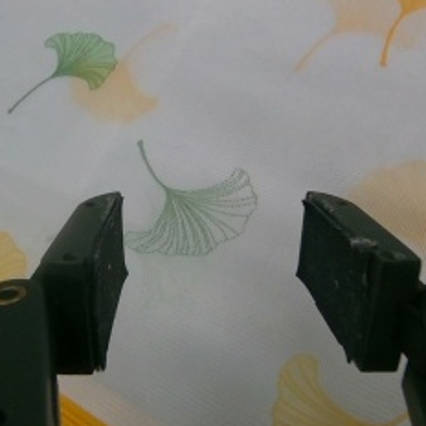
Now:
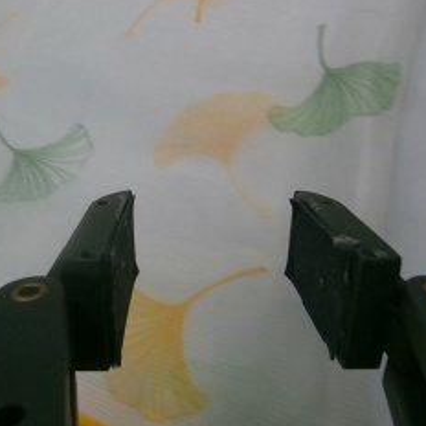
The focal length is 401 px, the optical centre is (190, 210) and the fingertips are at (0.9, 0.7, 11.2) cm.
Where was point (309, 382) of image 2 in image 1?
out of view
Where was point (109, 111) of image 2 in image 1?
[276, 158]
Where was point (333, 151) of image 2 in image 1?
out of view
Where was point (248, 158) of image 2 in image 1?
out of view
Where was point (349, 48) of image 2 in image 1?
out of view
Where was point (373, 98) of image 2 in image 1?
out of view
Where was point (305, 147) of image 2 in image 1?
out of view
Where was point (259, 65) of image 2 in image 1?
out of view
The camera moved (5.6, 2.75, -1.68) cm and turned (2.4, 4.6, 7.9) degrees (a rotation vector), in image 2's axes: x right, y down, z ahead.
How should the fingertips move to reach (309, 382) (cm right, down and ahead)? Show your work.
Match in image 1: out of view, so can't triangulate
Depth by eye ≈ 11.8 cm
Right of the camera = (x - centre x) * depth / focal length = (309 - 190) * 11.8 / 401 = 3.5 cm
Down from the camera = (y - centre y) * depth / focal length = (382 - 210) * 11.8 / 401 = 5.1 cm
Offset = (right, down, depth) - fingertips = (3.5, 5.1, 11.8) - (0.9, 0.7, 11.2) = (2.6, 4.4, 0.6) cm
If I closed now, would that point be between the fingertips? no
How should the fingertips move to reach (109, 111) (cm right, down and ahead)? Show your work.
Match in image 1: (276, 158)
Lens distortion: small
Without the rotation = (276, 158) rotated by (-2.4, -4.6, -7.9) degrees = (236, 167)
Shift in x = 236 - 109 = 127 px
Pixels from centre = 236 - 190 = 46 px
Depth = (focal length * move right - pixels from centre * move ahead) / shift = (401 * 5.6 - 46 * (-1.68)) / 127 = (2245.6 - (-77.28)) / 127 = 2322.88 / 127 = 18.3 cm
Right of the camera = (x - centre x) * depth / focal length = (109 - 190) * 18.3 / 401 = -3.7 cm
Down from the camera = (y - centre y) * depth / focal length = (111 - 210) * 18.3 / 401 = -4.5 cm
Offset = (right, down, depth) - fingertips = (-3.7, -4.5, 18.3) - (0.9, 0.7, 11.2) = (-4.6, -5.2, 7.1) cm
If I closed now, would that point be between the fingertips? no
